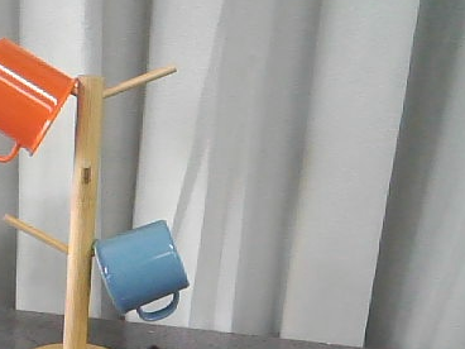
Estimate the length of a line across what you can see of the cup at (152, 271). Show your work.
Actual size ≈ 6.8 cm
Edges: (106, 288), (181, 261)
Size in the image = √((181 − 106)² + (288 − 261)²) = 80 px
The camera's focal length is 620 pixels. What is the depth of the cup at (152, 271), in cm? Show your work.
Distance = focal length × actual size / size in the image = 620 × 6.8 / 80 = 52.7 cm
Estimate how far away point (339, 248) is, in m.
0.682
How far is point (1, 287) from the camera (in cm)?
76.6
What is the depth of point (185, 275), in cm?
54.2
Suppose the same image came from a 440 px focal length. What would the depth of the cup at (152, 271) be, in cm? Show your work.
Distance = focal length × actual size / size in the image = 440 × 6.8 / 80 = 37.4 cm
